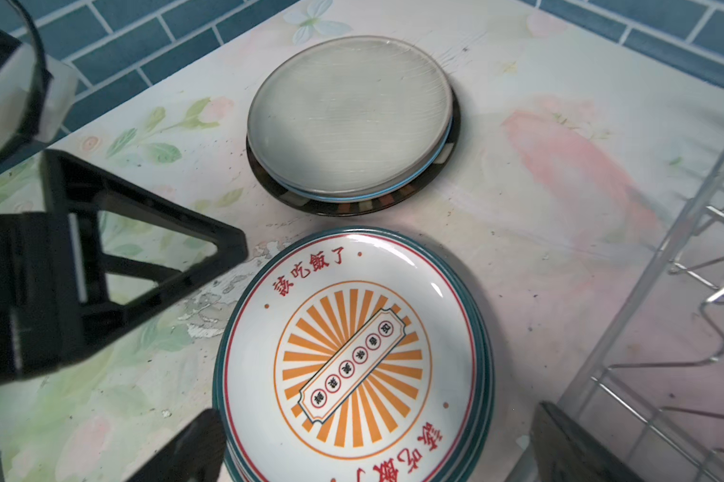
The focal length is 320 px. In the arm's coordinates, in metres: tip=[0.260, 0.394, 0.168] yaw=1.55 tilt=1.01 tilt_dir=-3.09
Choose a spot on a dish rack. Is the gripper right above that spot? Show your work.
Dish rack: pixel (694, 390)
Where the gripper would land: (392, 433)
Offset right in the picture ≈ 0.212 m
Offset up in the picture ≈ 0.023 m
Picture right, in the arm's axes = (cos(yaw), sin(yaw)) = (cos(1.55), sin(1.55)) = (0.021, 1.000)
Picture up, in the arm's axes = (-sin(yaw), cos(yaw)) = (-1.000, 0.021)
Move = offset right × picture right + offset up × picture up = 0.212 × (0.021, 1.000) + 0.023 × (-1.000, 0.021) = (-0.019, 0.212) m
Target = tip + move = (0.260, 0.394) + (-0.019, 0.212) = (0.241, 0.606) m
Length of the move = √((-0.019)² + 0.212²) = 0.213 m
Lined up (within 0.02 m)? 0.213 ≥ 0.02, so no
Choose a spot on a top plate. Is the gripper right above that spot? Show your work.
Top plate: pixel (351, 108)
Where the gripper would land: (392, 433)
Offset right in the picture ≈ -0.032 m
Offset up in the picture ≈ 0.280 m
Picture right, in the arm's axes = (cos(yaw), sin(yaw)) = (cos(1.55), sin(1.55)) = (0.021, 1.000)
Picture up, in the arm's axes = (-sin(yaw), cos(yaw)) = (-1.000, 0.021)
Move = offset right × picture right + offset up × picture up = -0.032 × (0.021, 1.000) + 0.280 × (-1.000, 0.021) = (-0.281, -0.026) m
Target = tip + move = (0.260, 0.394) + (-0.281, -0.026) = (-0.021, 0.368) m
Length of the move = √((-0.281)² + (-0.026)²) = 0.282 m
Lined up (within 0.02 m)? 0.282 ≥ 0.02, so no
